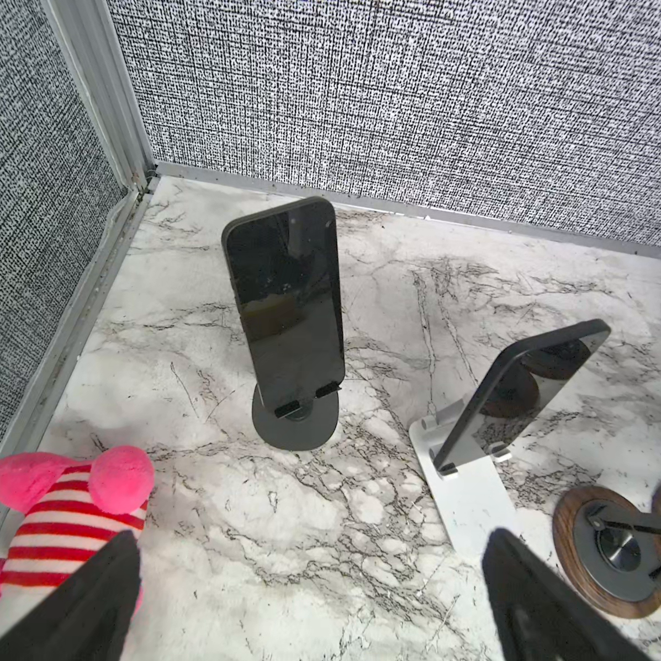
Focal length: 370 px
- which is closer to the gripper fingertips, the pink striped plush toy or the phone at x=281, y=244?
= phone
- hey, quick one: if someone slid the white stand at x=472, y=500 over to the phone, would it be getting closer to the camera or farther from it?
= closer
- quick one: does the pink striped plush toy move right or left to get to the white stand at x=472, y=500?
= right
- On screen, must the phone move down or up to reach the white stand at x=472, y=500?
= down
